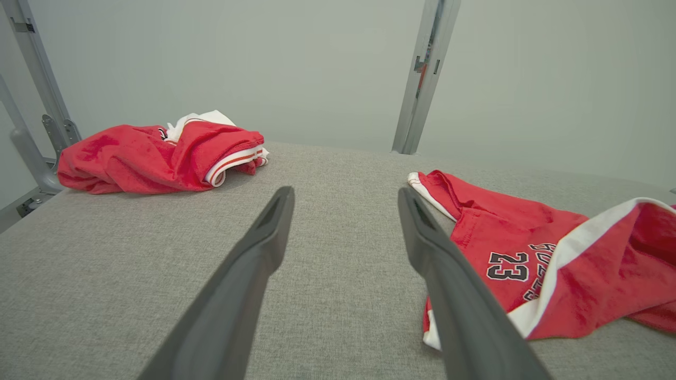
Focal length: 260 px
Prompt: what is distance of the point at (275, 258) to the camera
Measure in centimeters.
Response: Roughly 8.1 centimeters.

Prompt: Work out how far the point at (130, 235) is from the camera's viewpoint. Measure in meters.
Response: Roughly 0.238 meters.

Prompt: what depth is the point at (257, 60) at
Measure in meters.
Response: Roughly 0.645 meters.

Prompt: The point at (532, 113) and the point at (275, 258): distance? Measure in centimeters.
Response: Roughly 85.6 centimeters.

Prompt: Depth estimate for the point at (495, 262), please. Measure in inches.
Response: Roughly 9.1 inches.

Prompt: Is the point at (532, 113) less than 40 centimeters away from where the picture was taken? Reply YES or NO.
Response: NO.

